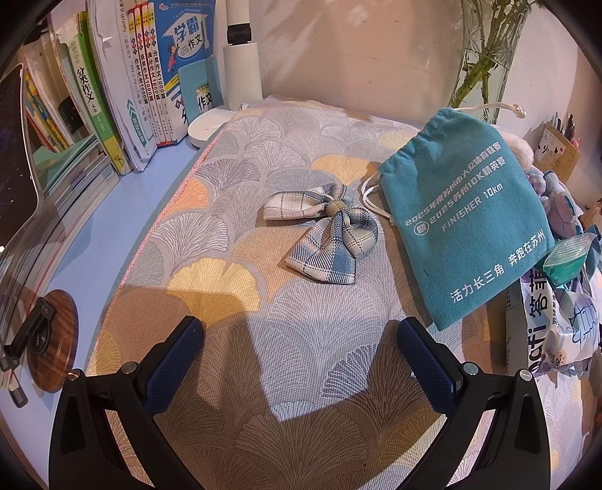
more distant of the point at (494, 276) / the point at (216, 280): The point at (216, 280)
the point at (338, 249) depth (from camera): 4.9 inches
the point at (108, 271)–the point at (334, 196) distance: 7.3 inches
